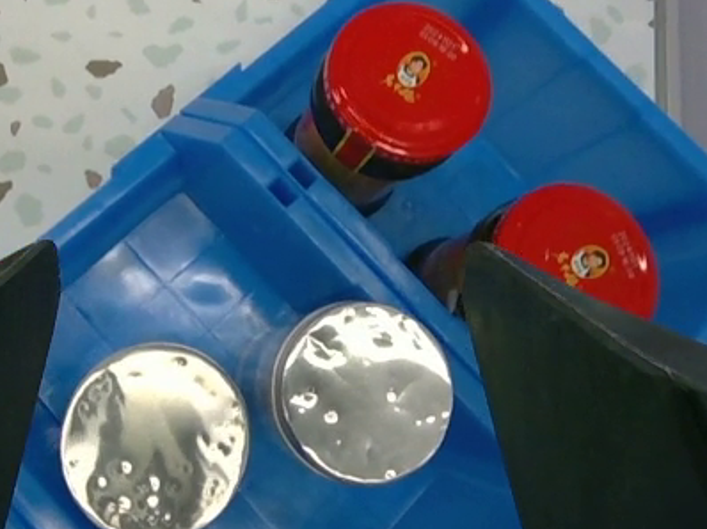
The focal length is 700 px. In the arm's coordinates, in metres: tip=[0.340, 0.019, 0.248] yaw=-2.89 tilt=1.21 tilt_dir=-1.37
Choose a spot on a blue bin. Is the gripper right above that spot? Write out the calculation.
Blue bin: pixel (235, 157)
Where the gripper would land: (205, 349)
Gap right in the image ≈ 0.004 m
Gap up in the image ≈ 0.065 m
Image right, in the arm's axes = (cos(yaw), sin(yaw)) = (cos(-2.89), sin(-2.89)) = (-0.969, -0.249)
Image up, in the arm's axes = (-sin(yaw), cos(yaw)) = (0.249, -0.969)
Move = gap right × image right + gap up × image up = 0.004 × (-0.969, -0.249) + 0.065 × (0.249, -0.969) = (0.012, -0.064) m
Goal = tip + move = (0.340, 0.019) + (0.012, -0.064) = (0.352, -0.045) m
Length of the move = √(0.012² + (-0.064)²) = 0.065 m
Lined up (within 0.02 m)? 0.065 ≥ 0.02, so no
